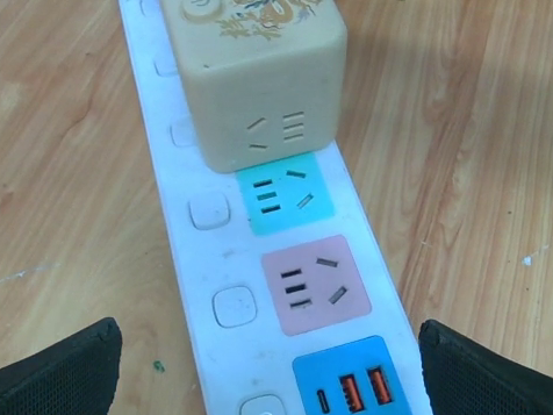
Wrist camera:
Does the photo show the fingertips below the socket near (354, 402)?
No.
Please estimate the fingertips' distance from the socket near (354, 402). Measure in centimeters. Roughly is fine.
5 cm.
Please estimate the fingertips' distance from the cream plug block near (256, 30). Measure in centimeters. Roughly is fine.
9 cm.
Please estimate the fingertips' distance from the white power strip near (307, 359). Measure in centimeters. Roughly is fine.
3 cm.
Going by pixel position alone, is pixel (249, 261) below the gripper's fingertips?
No.
